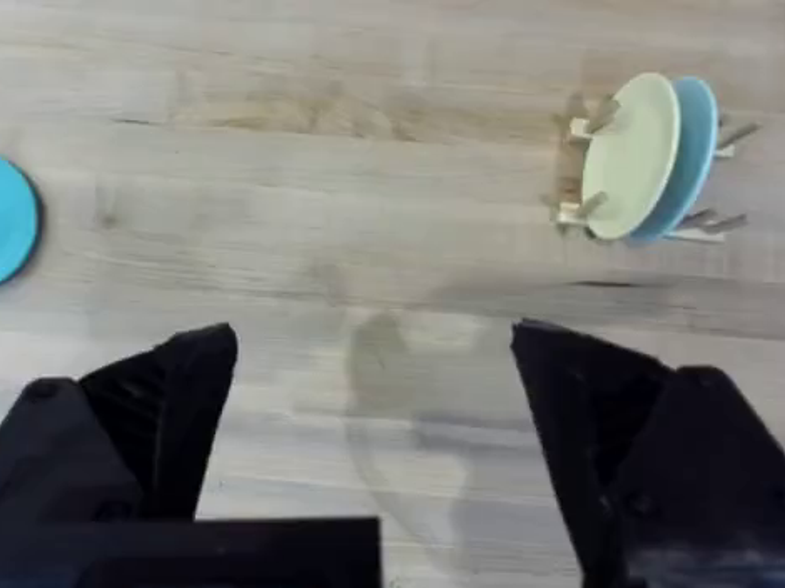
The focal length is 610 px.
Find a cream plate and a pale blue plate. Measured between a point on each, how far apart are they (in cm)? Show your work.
Cream plate: pixel (632, 151), depth ~ 42.3 cm
Pale blue plate: pixel (698, 102), depth ~ 38.6 cm
Gap across the image ~ 3.5 cm
Depth gap = 42.3 - 38.6 = 3.7 cm
Straight-line distance = sqrt(gap across the image**2 + depth gap**2) = sqrt(3.5**2 + 3.7**2) = 5.1 cm
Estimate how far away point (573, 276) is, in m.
0.49
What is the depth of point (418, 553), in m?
0.48
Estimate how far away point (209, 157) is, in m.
0.50
